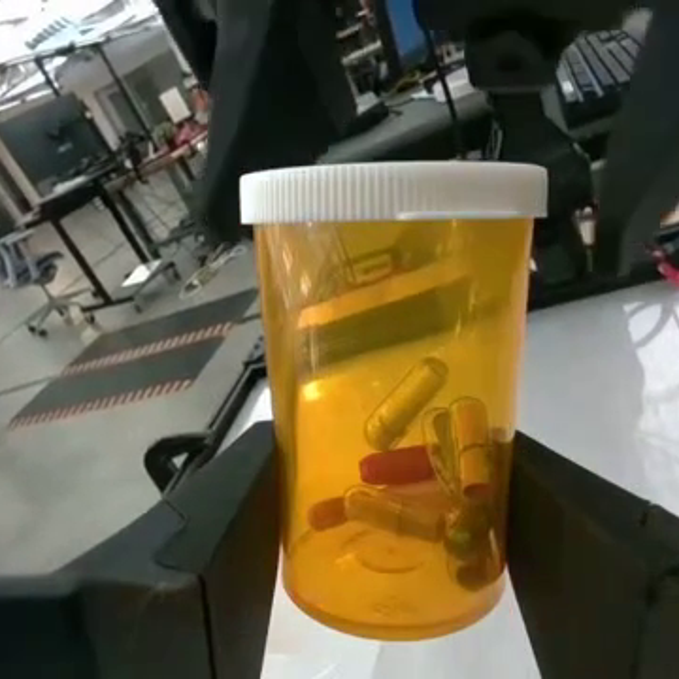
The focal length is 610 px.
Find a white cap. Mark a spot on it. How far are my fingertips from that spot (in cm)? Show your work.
Where the fingertips would meet: at (390, 452), depth: about 11.0 cm
White cap: at (368, 191), depth: about 7.6 cm
Forward = object depth - fingertip depth = 7.6 - 11.0 = -3.4 cm
Right of the fingertips: about -0.6 cm
Down from the fingertips: about -3.8 cm
Distance = sqrt(forward^2 + right^2 + down^2) = sqrt((-3.4)^2 + (-0.6)^2 + (-3.8)^2) = 5.1 cm
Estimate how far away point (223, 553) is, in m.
0.07
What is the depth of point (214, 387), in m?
2.77
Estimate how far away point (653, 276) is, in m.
0.57
